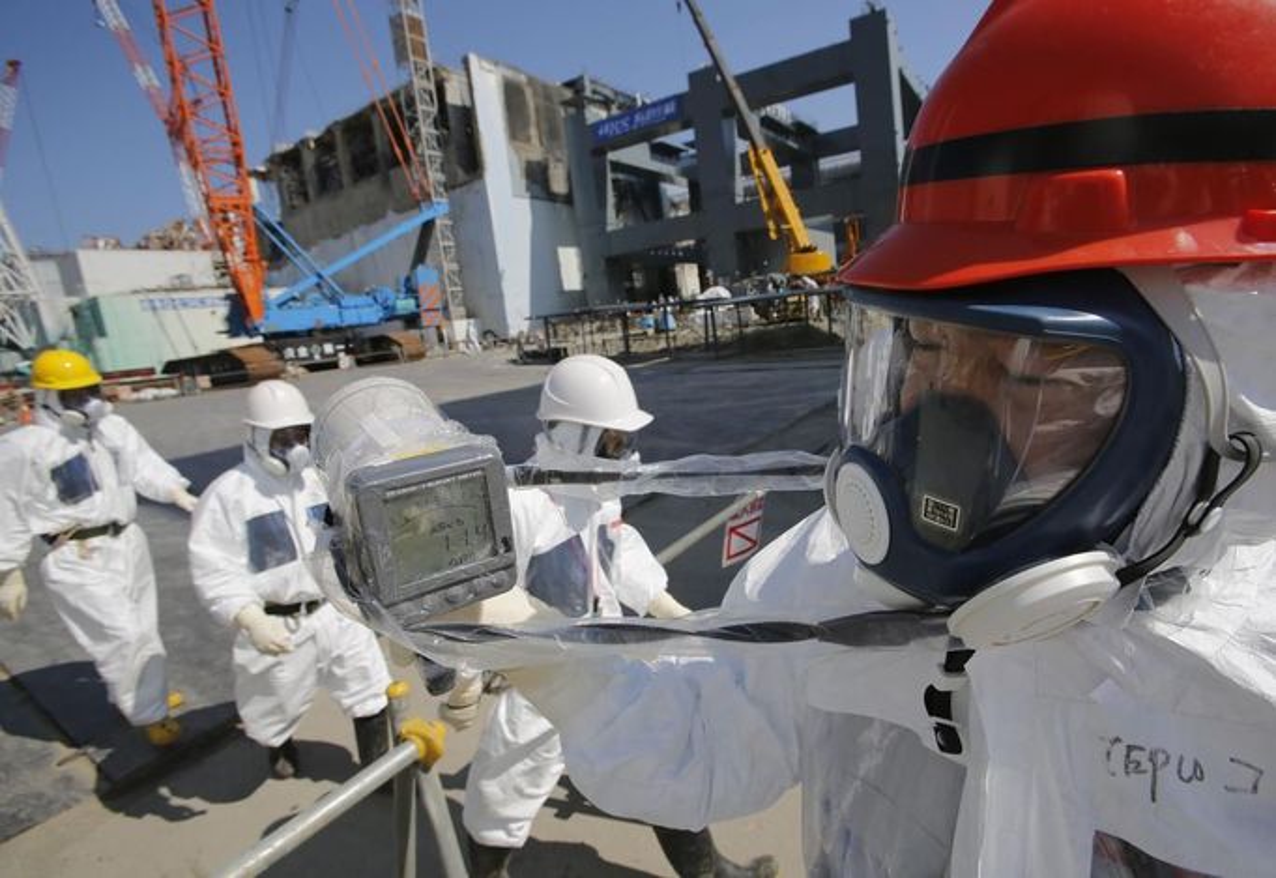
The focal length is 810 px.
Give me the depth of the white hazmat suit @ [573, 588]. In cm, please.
Maybe 206.5 cm.
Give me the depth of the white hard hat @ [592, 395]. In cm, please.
Maybe 220.0 cm.
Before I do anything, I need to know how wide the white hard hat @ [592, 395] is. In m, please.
That'd be about 0.180 m.
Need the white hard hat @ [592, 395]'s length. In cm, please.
Around 30.0 cm long.
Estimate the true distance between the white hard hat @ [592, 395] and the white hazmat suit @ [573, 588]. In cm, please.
It's about 51.8 cm.
